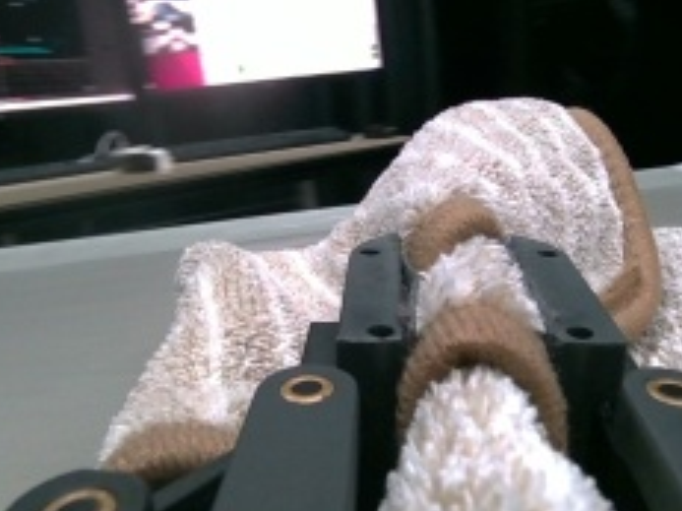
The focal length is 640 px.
Depth comparison of pixel (600,143) and pixel (205,338): the farther is pixel (600,143).
Along the camera's viewing axis, the striped beige towel near (503,178) is 158 millimeters out.
The distance from the camera to pixel (202,376) is 109 millimeters.
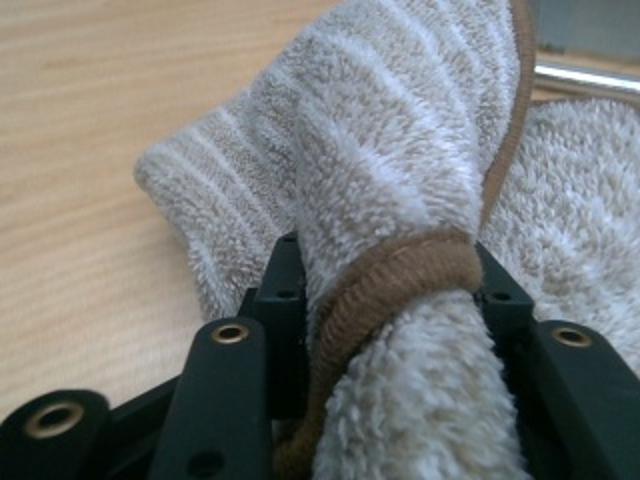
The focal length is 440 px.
Depth comparison of pixel (229,261) and the towel near (389,151): the farther is pixel (229,261).
Along the camera's viewing axis, pixel (367,291) is 68 millimeters out.
The distance from the camera to pixel (217,133) is 131 millimeters.
